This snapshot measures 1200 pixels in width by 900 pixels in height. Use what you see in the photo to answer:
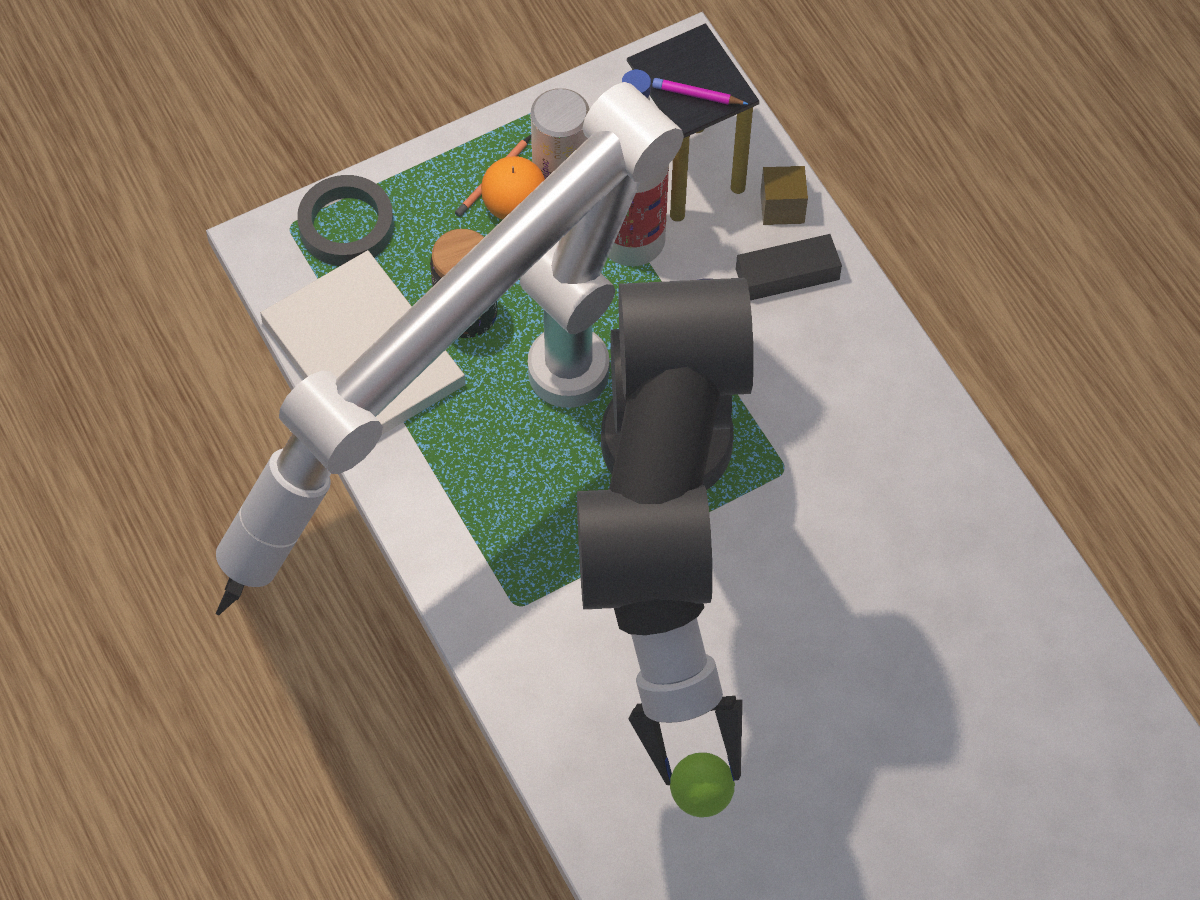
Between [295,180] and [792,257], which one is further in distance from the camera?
[295,180]

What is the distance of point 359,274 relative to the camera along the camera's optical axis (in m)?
2.893

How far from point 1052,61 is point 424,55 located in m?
0.985

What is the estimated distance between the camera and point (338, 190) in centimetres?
295.1

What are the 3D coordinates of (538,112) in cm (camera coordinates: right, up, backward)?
(-6.8, 37.5, -287.6)

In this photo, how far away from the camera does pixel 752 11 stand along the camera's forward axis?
161.59 inches

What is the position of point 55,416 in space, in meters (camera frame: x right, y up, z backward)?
(-0.791, 0.049, -3.761)

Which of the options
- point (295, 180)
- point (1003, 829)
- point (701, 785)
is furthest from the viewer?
point (295, 180)

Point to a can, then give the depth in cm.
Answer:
(556, 127), 286.7 cm

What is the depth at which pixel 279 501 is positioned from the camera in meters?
2.505

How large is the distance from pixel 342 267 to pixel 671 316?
0.635 meters

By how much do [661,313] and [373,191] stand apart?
2.193ft

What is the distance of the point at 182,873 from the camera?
11.287 ft

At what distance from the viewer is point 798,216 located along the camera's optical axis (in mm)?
2940

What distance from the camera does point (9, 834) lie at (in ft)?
11.367

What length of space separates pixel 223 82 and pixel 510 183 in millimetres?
1269

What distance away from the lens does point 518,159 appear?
291.7 cm

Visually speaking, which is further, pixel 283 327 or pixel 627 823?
pixel 283 327
